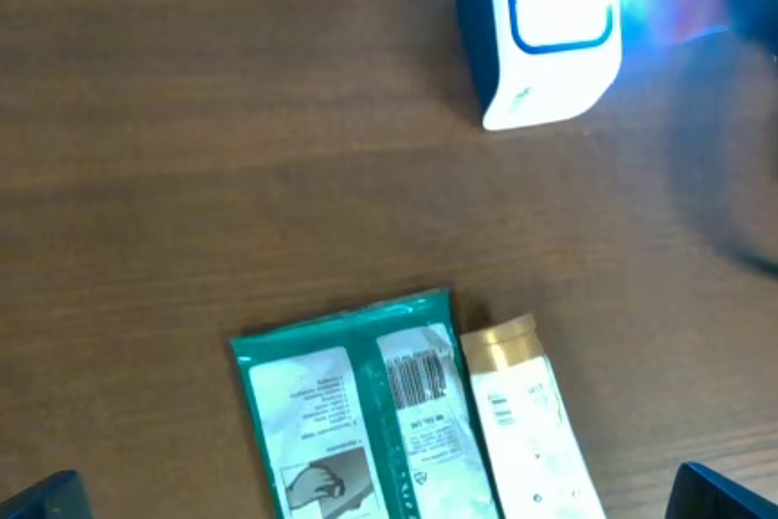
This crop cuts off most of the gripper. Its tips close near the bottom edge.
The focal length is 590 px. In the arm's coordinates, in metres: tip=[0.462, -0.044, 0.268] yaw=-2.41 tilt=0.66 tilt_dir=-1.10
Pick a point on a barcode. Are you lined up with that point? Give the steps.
Barcode: pixel (415, 372)
Going straight down, the gripper lands at: (294, 426)
Error right in the image ≈ 0.075 m
Error up in the image ≈ 0.034 m
Image right, in the arm's axes = (cos(yaw), sin(yaw)) = (cos(-2.41), sin(-2.41)) = (-0.744, -0.668)
Image up, in the arm's axes = (-sin(yaw), cos(yaw)) = (0.668, -0.744)
Move = error right × image right + error up × image up = 0.075 × (-0.744, -0.668) + 0.034 × (0.668, -0.744) = (-0.033, -0.075) m
Target = tip + move = (0.462, -0.044) + (-0.033, -0.075) = (0.429, -0.119) m
Length of the move = √((-0.033)² + (-0.075)²) = 0.082 m
Lined up (within 0.02 m)? 0.082 ≥ 0.02, so no
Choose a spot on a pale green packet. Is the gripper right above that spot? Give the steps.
Pale green packet: pixel (352, 375)
Going straight down, the gripper lands at: (294, 426)
Error right in the image ≈ 0.034 m
Error up in the image ≈ 0.031 m
Image right, in the arm's axes = (cos(yaw), sin(yaw)) = (cos(-2.41), sin(-2.41)) = (-0.744, -0.668)
Image up, in the arm's axes = (-sin(yaw), cos(yaw)) = (0.668, -0.744)
Move = error right × image right + error up × image up = 0.034 × (-0.744, -0.668) + 0.031 × (0.668, -0.744) = (-0.005, -0.046) m
Target = tip + move = (0.462, -0.044) + (-0.005, -0.046) = (0.457, -0.090) m
Length of the move = √((-0.005)² + (-0.046)²) = 0.046 m
Lined up (within 0.02 m)? 0.046 ≥ 0.02, so no
